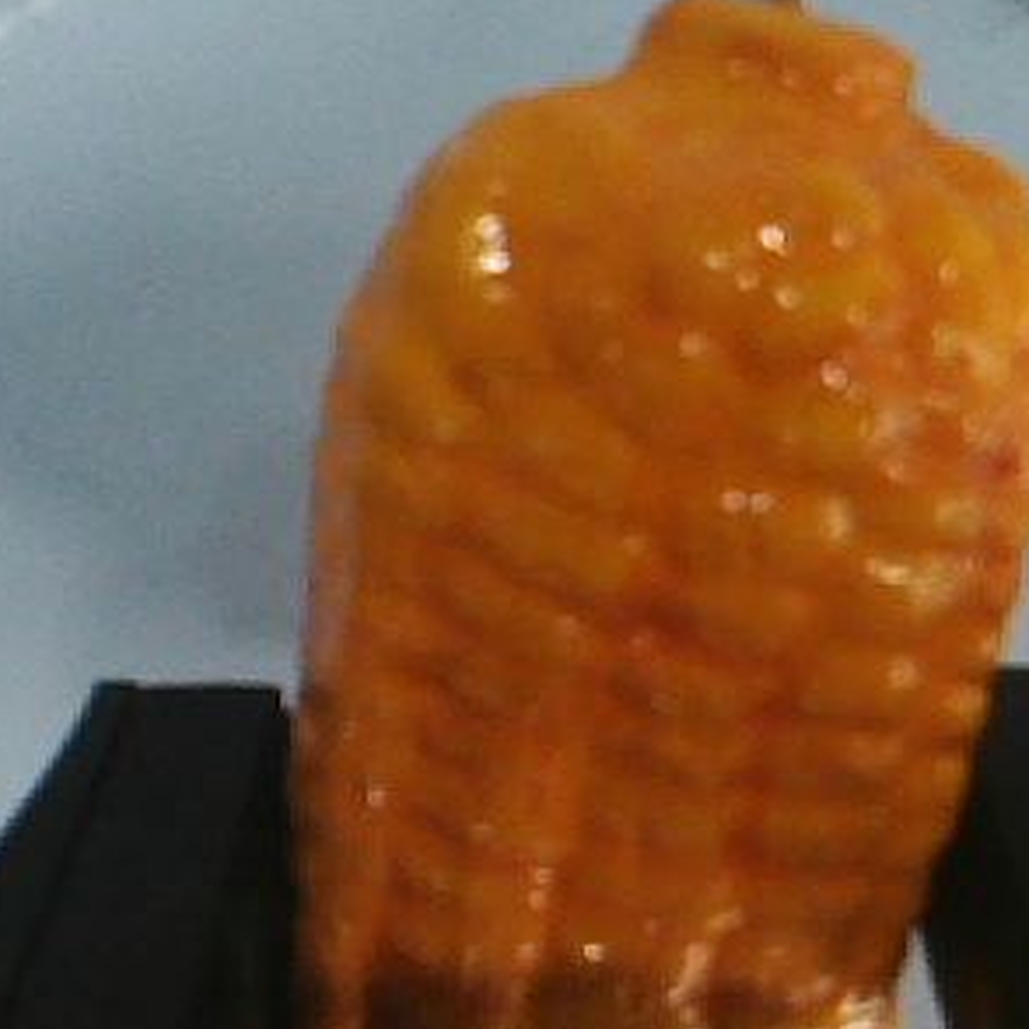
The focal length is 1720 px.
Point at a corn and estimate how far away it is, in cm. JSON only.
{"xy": [691, 442], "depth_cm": 8.9}
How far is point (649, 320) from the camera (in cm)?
8.8
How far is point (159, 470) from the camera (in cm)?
14.6
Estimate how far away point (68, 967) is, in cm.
8.5
